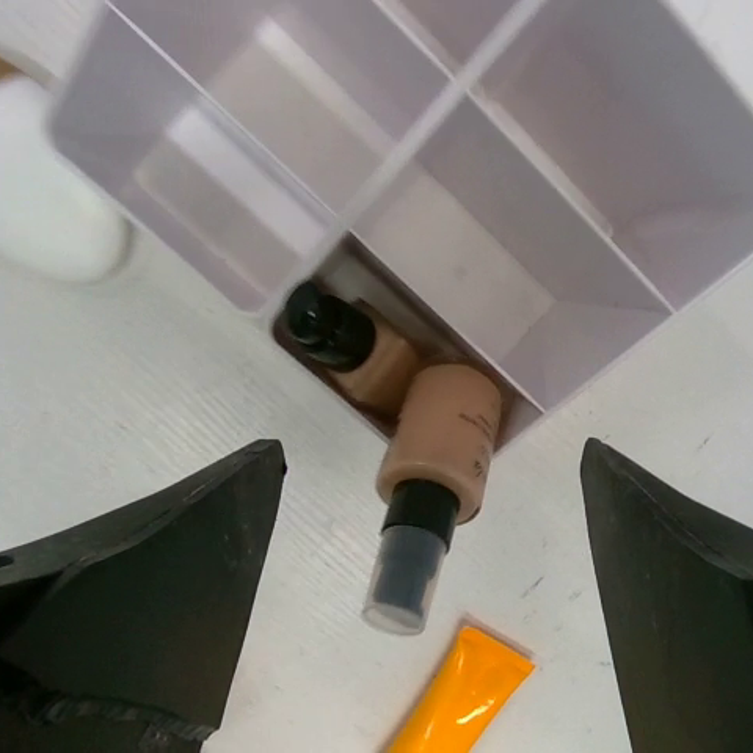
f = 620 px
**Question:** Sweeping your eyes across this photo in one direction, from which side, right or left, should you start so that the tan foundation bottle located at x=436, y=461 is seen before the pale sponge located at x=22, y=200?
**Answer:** right

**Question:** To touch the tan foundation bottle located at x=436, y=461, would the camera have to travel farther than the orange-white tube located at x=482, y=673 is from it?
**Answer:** no

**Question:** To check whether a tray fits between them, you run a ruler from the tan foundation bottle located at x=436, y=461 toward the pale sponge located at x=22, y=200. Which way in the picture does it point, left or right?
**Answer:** left

